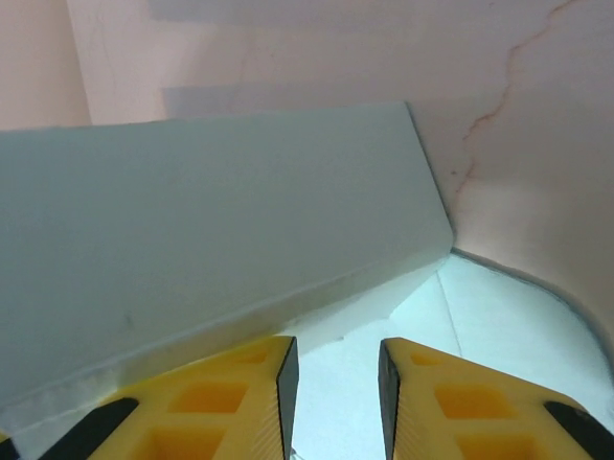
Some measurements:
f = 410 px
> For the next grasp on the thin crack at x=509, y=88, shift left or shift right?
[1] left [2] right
2
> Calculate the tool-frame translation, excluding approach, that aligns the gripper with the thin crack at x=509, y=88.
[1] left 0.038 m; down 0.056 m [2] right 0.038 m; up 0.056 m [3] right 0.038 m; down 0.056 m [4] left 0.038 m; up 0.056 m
2
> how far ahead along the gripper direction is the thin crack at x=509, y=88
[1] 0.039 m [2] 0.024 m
2
